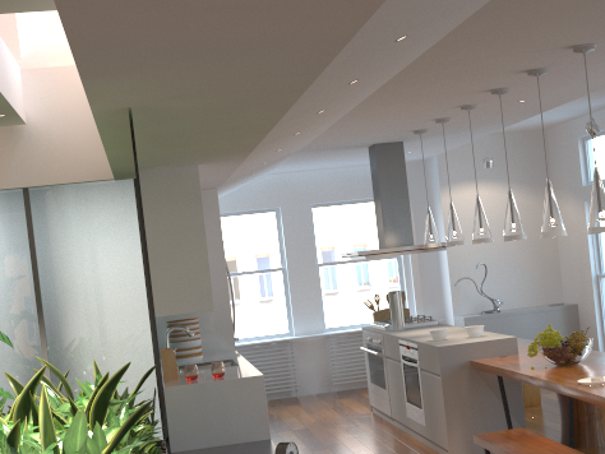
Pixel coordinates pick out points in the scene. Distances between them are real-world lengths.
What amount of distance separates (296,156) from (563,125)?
129 inches

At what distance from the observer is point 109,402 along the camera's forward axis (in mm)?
6491

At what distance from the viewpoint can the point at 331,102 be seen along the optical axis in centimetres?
610

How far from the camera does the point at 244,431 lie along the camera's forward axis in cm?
762

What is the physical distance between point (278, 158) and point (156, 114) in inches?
193

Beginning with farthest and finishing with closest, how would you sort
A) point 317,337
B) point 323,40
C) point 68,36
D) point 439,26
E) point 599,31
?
point 317,337 → point 599,31 → point 439,26 → point 323,40 → point 68,36

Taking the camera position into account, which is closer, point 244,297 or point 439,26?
point 439,26

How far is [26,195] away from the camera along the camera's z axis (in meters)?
8.13

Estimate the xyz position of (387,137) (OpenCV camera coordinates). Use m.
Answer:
(0.74, -0.77, 9.80)

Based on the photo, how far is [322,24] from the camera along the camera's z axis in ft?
11.2

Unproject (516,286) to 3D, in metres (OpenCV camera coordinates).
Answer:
(2.41, 0.67, 12.63)

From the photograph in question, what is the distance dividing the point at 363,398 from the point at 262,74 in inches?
321

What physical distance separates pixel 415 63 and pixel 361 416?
17.9ft

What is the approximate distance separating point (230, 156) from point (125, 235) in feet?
4.39

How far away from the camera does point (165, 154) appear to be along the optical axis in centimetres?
678

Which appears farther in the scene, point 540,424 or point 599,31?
point 540,424

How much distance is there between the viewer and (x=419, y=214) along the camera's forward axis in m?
13.0

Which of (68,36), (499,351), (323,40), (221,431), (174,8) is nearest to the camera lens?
(174,8)

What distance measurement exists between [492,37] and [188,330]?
421 centimetres

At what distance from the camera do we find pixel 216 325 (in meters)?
10.1

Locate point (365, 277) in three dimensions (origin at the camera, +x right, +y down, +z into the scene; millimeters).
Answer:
(733, 584, 13052)

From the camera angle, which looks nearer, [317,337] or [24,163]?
[24,163]

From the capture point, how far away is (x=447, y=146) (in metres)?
11.4
